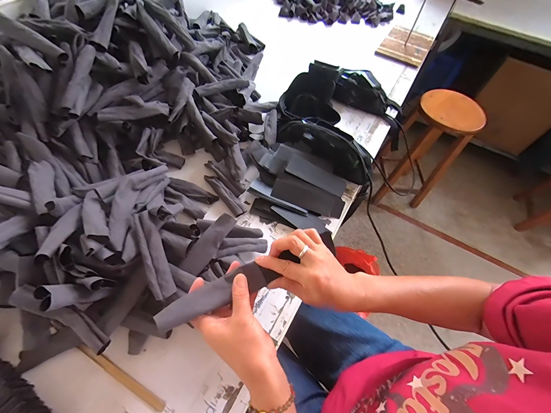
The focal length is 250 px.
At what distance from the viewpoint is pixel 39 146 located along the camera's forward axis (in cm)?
50.1

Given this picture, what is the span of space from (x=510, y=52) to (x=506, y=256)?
1.11 metres

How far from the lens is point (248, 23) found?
1.18m

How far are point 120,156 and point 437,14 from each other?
4.957 ft

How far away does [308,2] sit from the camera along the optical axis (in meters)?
1.14

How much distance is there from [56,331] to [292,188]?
52.8cm

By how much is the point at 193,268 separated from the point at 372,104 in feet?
2.40

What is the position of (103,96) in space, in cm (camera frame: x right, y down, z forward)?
(-39.3, -25.1, 56.4)

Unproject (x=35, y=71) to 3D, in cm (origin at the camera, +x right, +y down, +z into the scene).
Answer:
(-47.3, -26.5, 48.6)

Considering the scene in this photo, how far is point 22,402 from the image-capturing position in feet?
1.17

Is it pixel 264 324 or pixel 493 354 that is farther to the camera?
pixel 264 324

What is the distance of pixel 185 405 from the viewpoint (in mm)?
403

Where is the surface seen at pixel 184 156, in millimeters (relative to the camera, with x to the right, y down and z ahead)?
(-244, -134, 657)

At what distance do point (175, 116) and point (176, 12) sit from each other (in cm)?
48.1

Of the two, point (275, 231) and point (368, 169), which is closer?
point (275, 231)

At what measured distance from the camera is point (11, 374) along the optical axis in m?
0.39

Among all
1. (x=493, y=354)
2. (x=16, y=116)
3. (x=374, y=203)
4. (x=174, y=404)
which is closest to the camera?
(x=493, y=354)

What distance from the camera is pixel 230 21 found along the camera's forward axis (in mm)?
1223

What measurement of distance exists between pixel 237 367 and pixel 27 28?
744 millimetres

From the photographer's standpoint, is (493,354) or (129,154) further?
(129,154)

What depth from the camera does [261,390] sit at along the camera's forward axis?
0.28 meters

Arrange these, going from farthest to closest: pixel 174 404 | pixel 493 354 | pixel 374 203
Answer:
pixel 374 203, pixel 174 404, pixel 493 354

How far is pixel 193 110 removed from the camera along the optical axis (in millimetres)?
627
